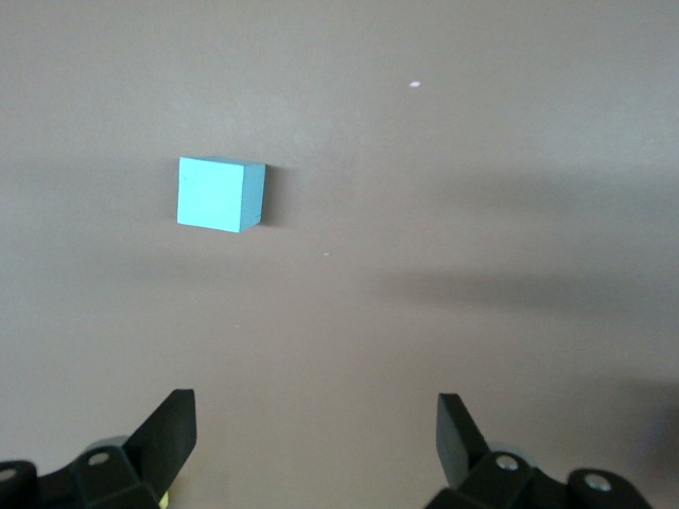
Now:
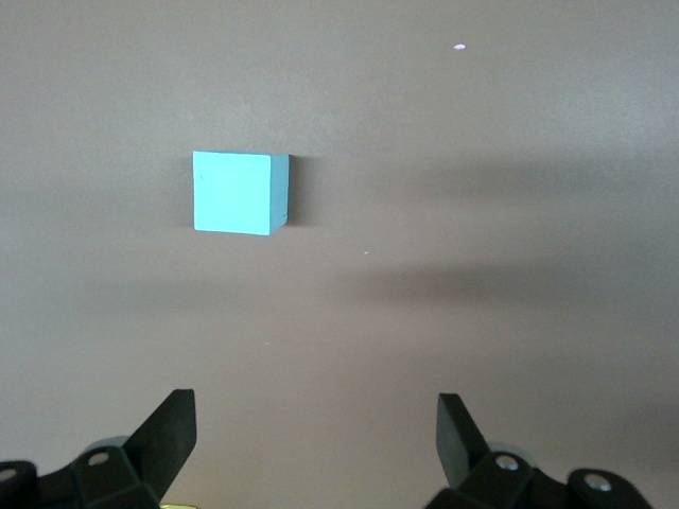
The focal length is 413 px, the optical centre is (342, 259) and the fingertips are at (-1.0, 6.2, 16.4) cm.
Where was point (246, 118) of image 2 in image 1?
[231, 130]
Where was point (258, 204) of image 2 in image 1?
[231, 206]
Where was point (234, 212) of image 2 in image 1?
[211, 211]
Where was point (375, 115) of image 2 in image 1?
[340, 136]
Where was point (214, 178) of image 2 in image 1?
[197, 181]
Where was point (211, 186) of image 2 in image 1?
[193, 187]
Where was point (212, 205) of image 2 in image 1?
[194, 203]
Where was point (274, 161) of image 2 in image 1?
[249, 170]
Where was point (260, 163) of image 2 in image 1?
[235, 172]
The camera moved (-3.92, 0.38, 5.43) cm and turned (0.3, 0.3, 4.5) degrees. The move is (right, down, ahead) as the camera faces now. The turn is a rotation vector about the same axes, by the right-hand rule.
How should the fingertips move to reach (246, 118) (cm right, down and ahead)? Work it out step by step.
Match in image 1: (231, 130)
Lens distortion: small
Corrected for the turn = (231, 130) rotated by (-0.3, -0.3, -4.5) degrees = (219, 141)
Disparity in x = 219 - 246 = -27 px
Pixels from centre = 219 - 342 = -123 px
Depth = (focal length * move right - pixels from centre * move ahead) / disparity = (413 * (-3.92) - (-123) * 5.43) / (-27) = (-1618.96 - (-667.89)) / (-27) = -951.07 / (-27) = 35.2 cm
Right of the camera = (x - centre x) * depth / focal length = (246 - 342) * 35.2 / 413 = -8.2 cm
Down from the camera = (y - centre y) * depth / focal length = (118 - 259) * 35.2 / 413 = -12.0 cm
Offset = (right, down, depth) - fingertips = (-8.2, -12.0, 35.2) - (-1.0, 6.2, 16.4) = (-7.2, -18.2, 18.8) cm
Between the fingers? no
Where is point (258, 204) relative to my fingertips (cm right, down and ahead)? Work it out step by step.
Match in image 1: (231, 206)
Lens distortion: small
Corrected for the turn = (231, 206) rotated by (-0.3, -0.3, -4.5) degrees = (225, 217)
Disparity in x = 225 - 258 = -33 px
Pixels from centre = 225 - 342 = -117 px
Depth = (focal length * move right - pixels from centre * move ahead) / disparity = (413 * (-3.92) - (-117) * 5.43) / (-33) = (-1618.96 - (-635.31)) / (-33) = -983.65 / (-33) = 29.8 cm
Right of the camera = (x - centre x) * depth / focal length = (258 - 342) * 29.8 / 413 = -6.1 cm
Down from the camera = (y - centre y) * depth / focal length = (204 - 259) * 29.8 / 413 = -4.0 cm
Offset = (right, down, depth) - fingertips = (-6.1, -4.0, 29.8) - (-1.0, 6.2, 16.4) = (-5.1, -10.2, 13.4) cm
Between the fingers? no
